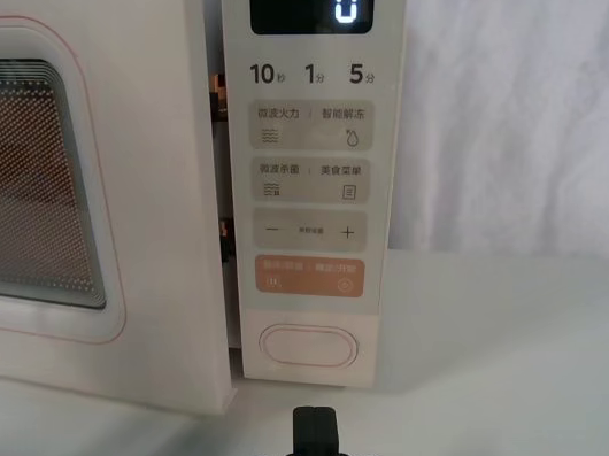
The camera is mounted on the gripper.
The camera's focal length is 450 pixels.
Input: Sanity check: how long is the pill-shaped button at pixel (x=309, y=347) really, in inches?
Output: 2.2 inches
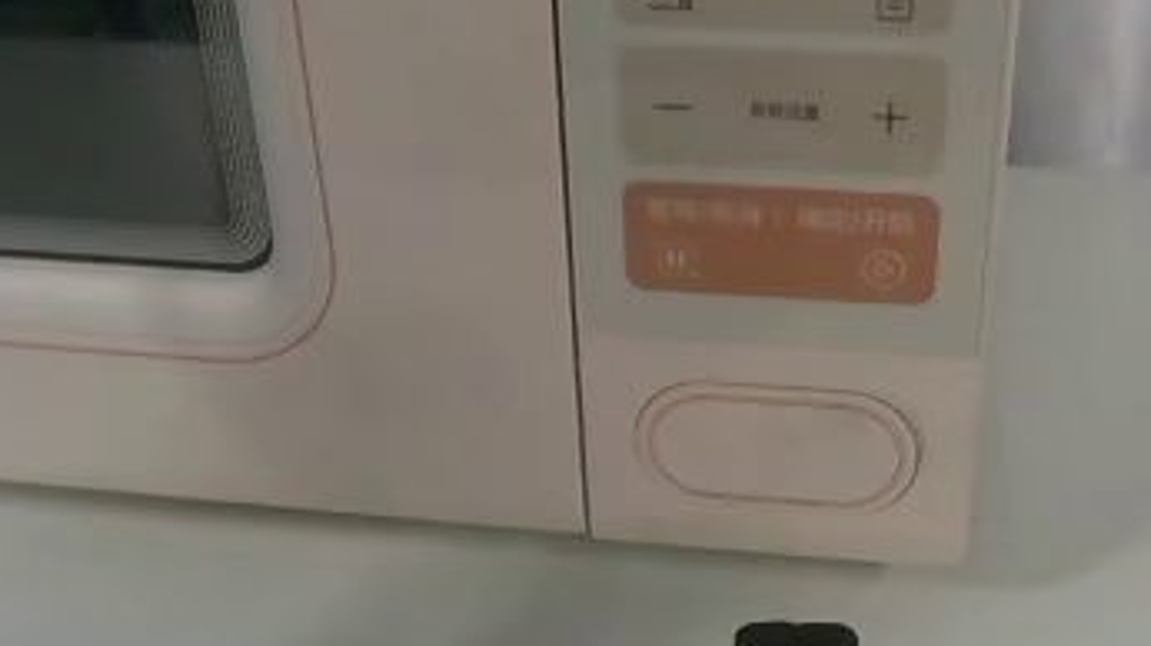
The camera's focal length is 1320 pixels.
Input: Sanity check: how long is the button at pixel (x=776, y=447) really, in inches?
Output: 2.2 inches
